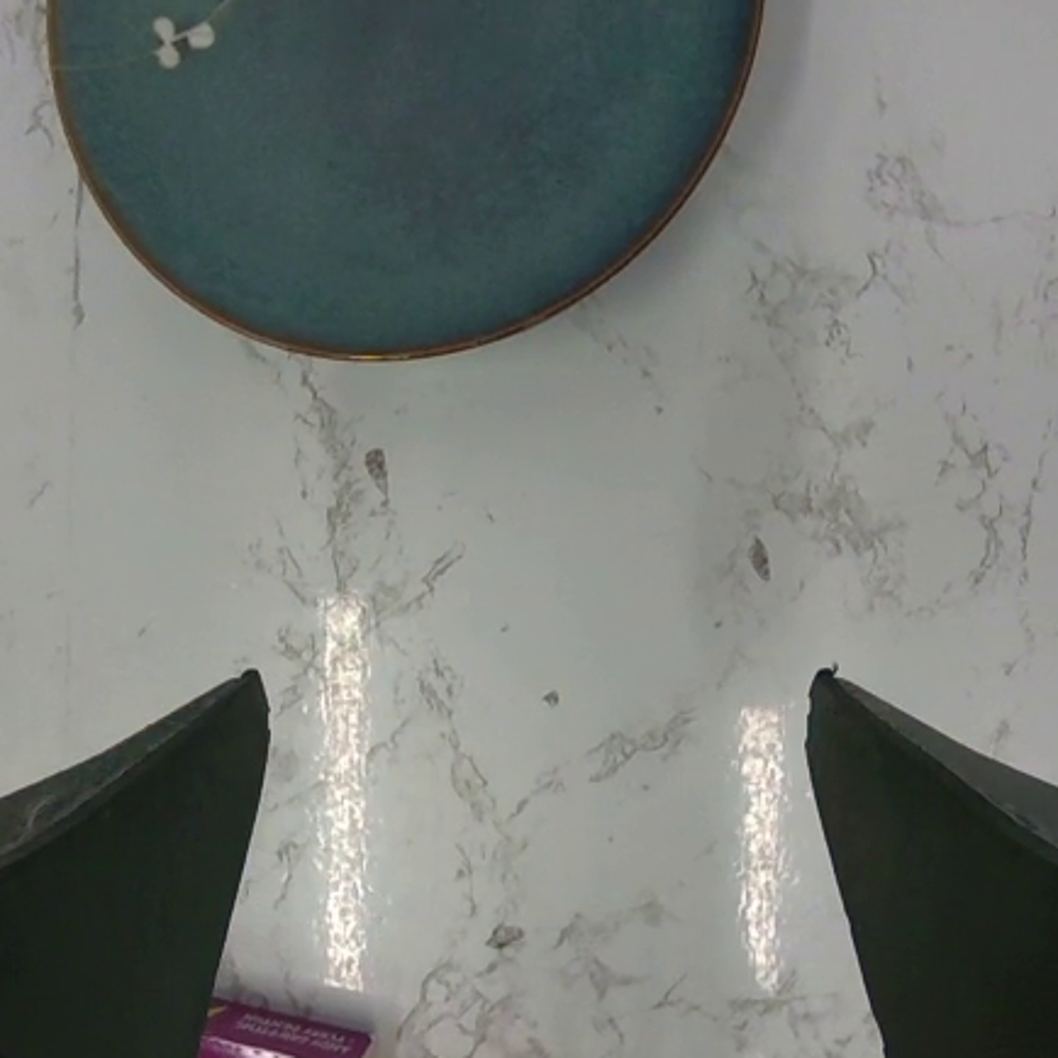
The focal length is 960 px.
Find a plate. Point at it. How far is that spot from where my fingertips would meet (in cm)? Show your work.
Where the fingertips would meet: pixel (534, 703), depth ≈ 14.9 cm
Plate: pixel (359, 166), depth ≈ 29.7 cm
Forward = object depth − fingertip depth = 29.7 − 14.9 = 14.8 cm
Right of the fingertips ≈ -5.6 cm
Down from the fingertips ≈ -14.7 cm
Total distance = √(forward² + right² + down²) = √(14.8² + (-5.6)² + (-14.7)²) = 21.6 cm
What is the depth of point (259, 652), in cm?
32.5
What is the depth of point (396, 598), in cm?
31.8
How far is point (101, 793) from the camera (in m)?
0.098
